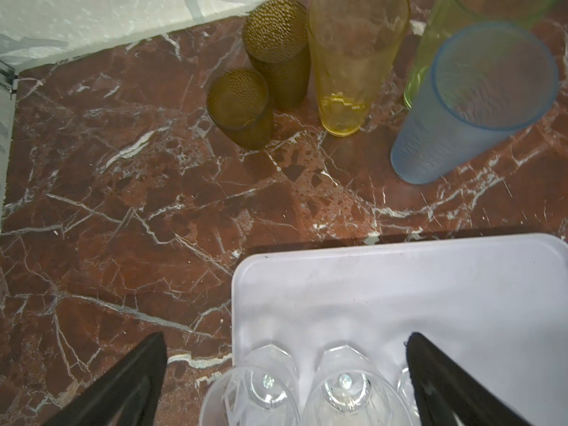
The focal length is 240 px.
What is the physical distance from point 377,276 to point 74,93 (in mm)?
549

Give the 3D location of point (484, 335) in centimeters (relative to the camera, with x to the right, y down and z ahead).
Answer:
(21.7, 12.4, 25.6)

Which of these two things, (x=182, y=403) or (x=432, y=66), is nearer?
(x=432, y=66)

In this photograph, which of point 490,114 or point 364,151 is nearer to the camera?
point 490,114

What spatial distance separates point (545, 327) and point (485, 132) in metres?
0.23

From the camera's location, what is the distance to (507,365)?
24.7 cm

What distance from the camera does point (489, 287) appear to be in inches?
10.35

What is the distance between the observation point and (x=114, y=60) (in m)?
0.41

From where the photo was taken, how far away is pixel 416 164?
250mm

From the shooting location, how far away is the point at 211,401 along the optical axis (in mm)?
202

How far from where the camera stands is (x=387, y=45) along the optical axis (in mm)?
194

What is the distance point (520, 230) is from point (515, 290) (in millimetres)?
65

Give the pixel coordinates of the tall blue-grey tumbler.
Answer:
(472,107)

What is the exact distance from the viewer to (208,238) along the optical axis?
325 mm

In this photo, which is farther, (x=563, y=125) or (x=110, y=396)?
(x=563, y=125)

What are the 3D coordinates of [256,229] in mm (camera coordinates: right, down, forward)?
(-37, 21, 318)

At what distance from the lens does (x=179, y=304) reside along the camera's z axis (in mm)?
314

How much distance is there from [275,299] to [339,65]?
9.48 inches
